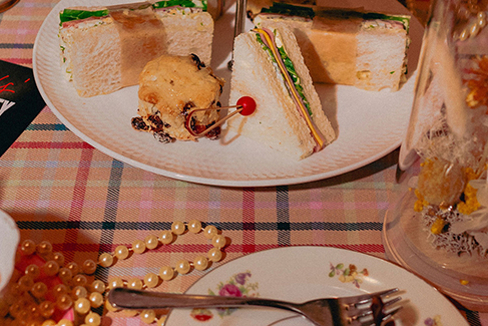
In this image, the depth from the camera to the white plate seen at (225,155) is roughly 57.7 cm.
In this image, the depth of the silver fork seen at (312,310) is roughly 47.4 cm.
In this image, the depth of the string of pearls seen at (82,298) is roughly 50.1 cm.
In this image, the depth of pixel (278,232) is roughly 55.3 cm.
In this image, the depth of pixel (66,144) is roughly 61.9 cm.
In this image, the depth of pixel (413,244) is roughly 52.1 cm.
